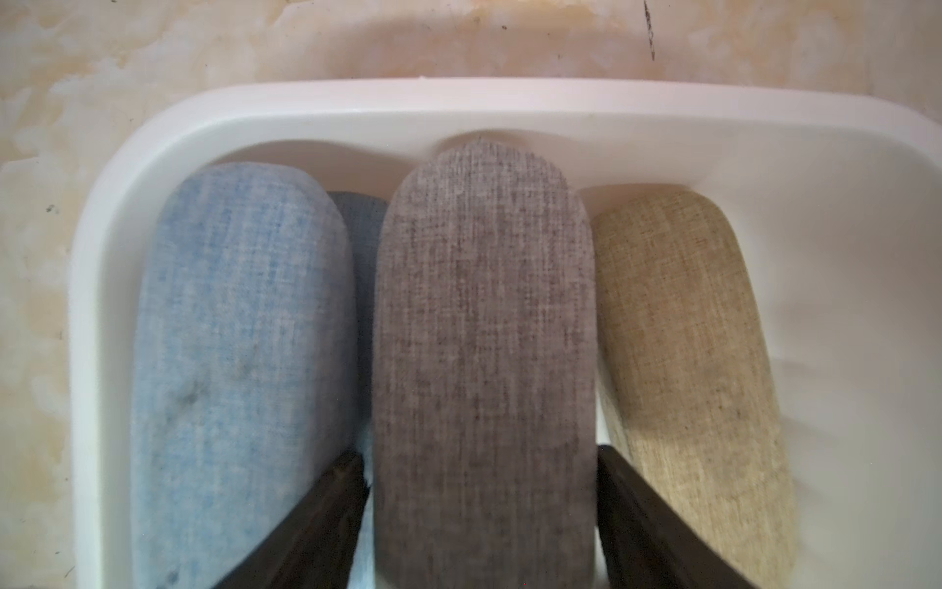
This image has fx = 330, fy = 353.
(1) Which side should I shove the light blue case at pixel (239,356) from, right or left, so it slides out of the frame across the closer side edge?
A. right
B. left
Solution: A.
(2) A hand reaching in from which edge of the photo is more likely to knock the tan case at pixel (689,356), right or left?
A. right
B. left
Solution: A.
